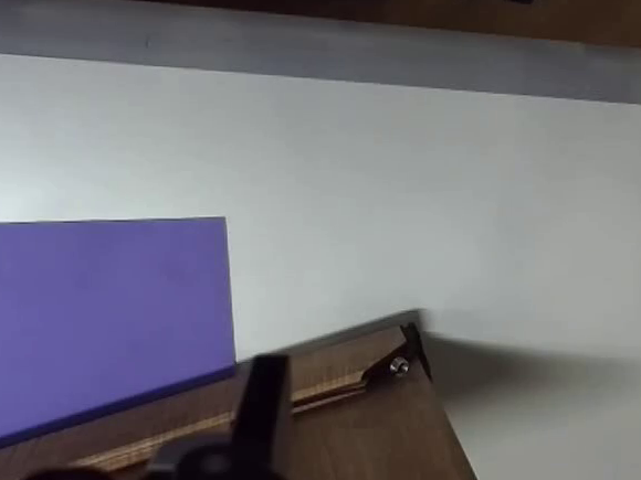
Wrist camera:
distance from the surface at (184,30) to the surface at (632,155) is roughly 29.2 cm
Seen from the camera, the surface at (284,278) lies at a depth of 51.2 cm.
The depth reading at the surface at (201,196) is 49.5 cm.
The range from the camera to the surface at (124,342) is 50.7 cm.
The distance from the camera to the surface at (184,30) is 47.5 cm.
